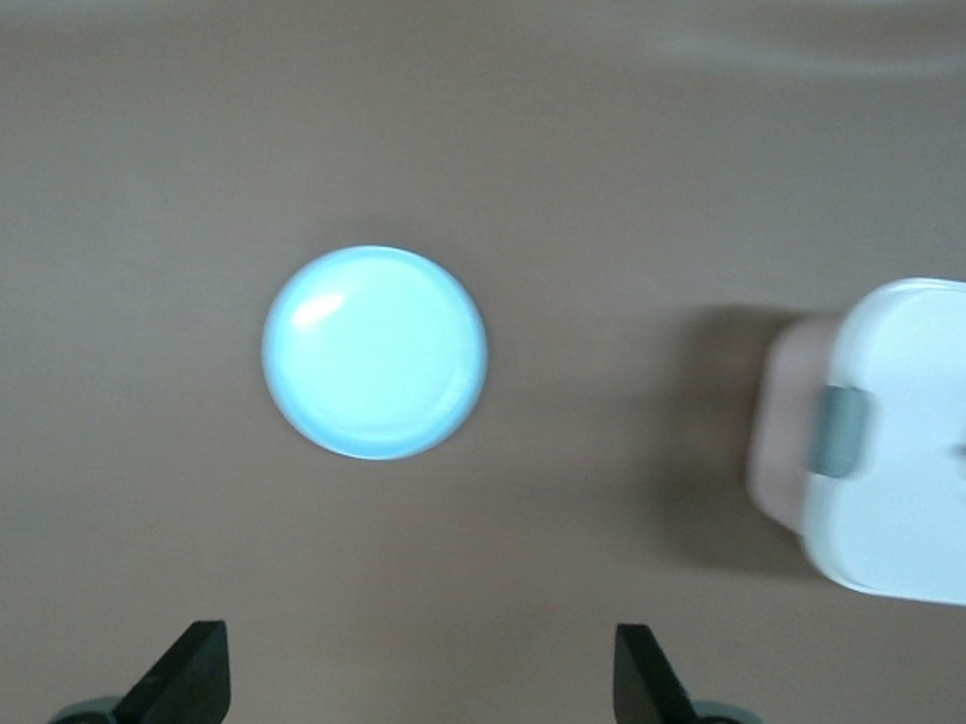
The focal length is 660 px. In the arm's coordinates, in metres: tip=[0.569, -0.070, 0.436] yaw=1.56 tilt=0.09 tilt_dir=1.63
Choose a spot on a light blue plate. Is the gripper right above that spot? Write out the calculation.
Light blue plate: at (373, 342)
Where the gripper would land: (410, 444)
Gap right in the image ≈ -0.031 m
Gap up in the image ≈ 0.092 m
Image right, in the arm's axes = (cos(yaw), sin(yaw)) = (cos(1.56), sin(1.56)) = (0.011, 1.000)
Image up, in the arm's axes = (-sin(yaw), cos(yaw)) = (-1.000, 0.011)
Move = gap right * image right + gap up * image up = -0.031 * (0.011, 1.000) + 0.092 * (-1.000, 0.011) = (-0.092, -0.030) m
Goal = tip + move = (0.569, -0.070) + (-0.092, -0.030) = (0.477, -0.100) m
Distance to move = sqrt((-0.092)^2 + (-0.030)^2) = 0.097 m
Lined up (within 0.02 m)? 0.097 >= 0.02, so no
